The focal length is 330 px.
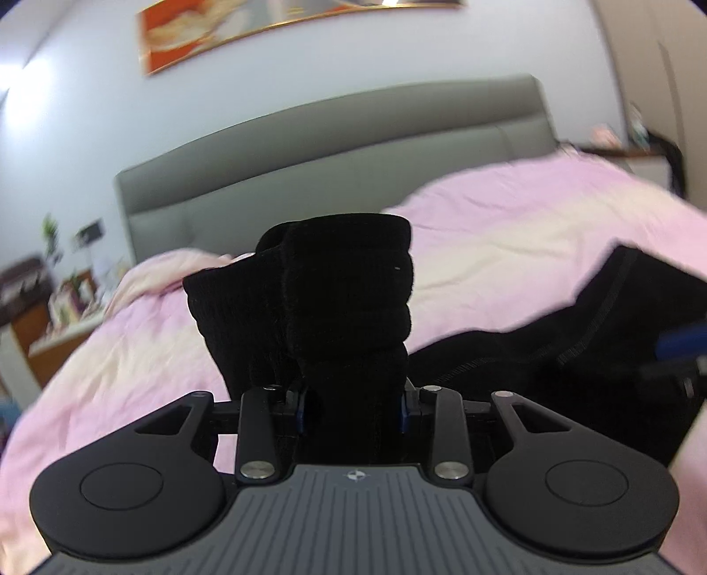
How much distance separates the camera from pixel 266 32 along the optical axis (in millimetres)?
1020

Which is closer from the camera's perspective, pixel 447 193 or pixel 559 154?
pixel 447 193

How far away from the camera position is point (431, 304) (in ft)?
1.603

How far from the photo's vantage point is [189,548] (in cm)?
3.7

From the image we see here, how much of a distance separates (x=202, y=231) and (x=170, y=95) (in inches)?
26.55

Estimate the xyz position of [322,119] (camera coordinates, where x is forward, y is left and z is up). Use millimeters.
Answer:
(1088, 120, 640)

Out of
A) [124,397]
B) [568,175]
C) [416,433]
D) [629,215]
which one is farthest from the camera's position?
[568,175]

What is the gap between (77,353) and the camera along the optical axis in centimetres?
51.4

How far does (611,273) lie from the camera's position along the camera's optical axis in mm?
302

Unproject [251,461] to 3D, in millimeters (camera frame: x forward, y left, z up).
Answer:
(63, 23, -37)

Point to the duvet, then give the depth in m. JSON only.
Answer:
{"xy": [507, 222], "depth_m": 0.697}

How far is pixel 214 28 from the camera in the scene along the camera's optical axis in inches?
38.11

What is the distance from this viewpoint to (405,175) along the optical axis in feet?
3.562

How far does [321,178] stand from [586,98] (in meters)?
1.496

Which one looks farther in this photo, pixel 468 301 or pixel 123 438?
pixel 468 301

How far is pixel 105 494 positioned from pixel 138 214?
4.610 ft

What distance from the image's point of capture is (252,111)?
3.753 feet

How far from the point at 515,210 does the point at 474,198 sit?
12.4 cm

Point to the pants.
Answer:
[343,284]
